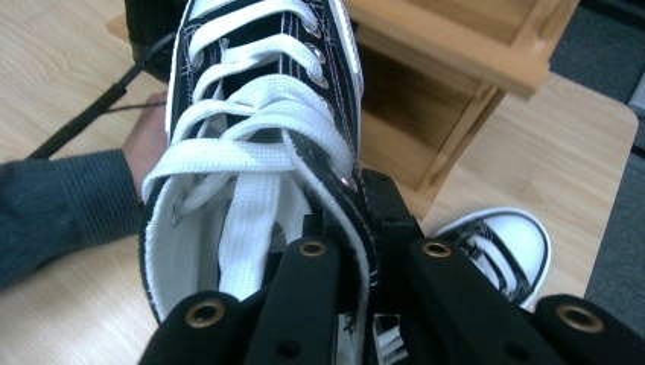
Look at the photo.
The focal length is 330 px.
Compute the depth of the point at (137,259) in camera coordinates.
306 mm.
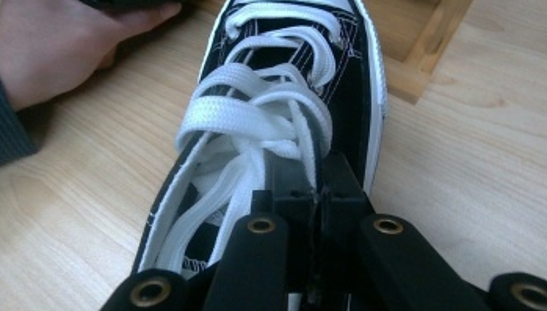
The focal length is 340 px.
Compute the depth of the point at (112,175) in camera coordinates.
237 mm.
